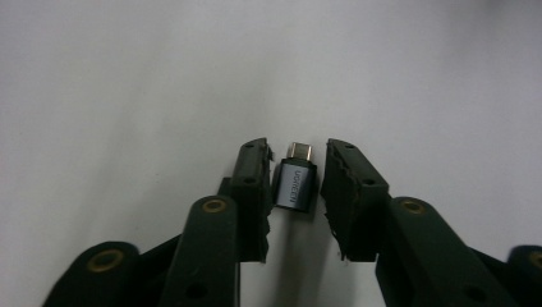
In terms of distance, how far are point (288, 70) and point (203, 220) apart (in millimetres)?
87

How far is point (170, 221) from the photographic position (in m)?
0.107

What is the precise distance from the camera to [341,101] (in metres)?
0.123

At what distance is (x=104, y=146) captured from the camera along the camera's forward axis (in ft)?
0.380

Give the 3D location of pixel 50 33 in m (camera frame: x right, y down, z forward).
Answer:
(-0.107, -0.058, 0.134)

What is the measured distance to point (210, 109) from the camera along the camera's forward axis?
121mm

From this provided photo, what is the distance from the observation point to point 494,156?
0.116 meters

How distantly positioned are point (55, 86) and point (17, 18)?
0.046m

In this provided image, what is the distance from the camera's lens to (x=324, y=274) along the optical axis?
0.101 m

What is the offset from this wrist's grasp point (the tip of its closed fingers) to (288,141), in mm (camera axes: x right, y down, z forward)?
(-2, -13, 4)

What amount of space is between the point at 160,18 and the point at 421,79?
129 mm

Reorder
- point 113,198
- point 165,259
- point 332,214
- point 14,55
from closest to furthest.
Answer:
point 165,259 < point 332,214 < point 113,198 < point 14,55

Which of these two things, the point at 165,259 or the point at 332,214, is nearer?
the point at 165,259

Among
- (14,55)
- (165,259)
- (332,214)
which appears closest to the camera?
(165,259)

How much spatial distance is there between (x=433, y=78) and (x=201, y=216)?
121mm

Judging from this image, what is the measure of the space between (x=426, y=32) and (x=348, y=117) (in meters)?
0.062

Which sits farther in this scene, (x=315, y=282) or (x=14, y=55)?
(x=14, y=55)

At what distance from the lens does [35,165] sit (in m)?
0.113

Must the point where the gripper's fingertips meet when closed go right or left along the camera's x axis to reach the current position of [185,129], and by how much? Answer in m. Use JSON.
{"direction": "left", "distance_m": 0.046}

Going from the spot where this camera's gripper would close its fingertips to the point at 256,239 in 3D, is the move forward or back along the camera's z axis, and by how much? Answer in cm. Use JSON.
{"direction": "back", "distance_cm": 3.9}

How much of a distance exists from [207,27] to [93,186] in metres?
0.088

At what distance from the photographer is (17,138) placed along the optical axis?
0.117 metres

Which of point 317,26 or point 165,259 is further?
point 317,26

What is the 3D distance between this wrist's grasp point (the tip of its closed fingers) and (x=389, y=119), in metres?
0.048

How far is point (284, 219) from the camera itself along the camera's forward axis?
0.352 feet

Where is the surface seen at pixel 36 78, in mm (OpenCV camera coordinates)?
(-107, -34, 126)

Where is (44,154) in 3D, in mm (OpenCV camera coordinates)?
(-95, 0, 115)
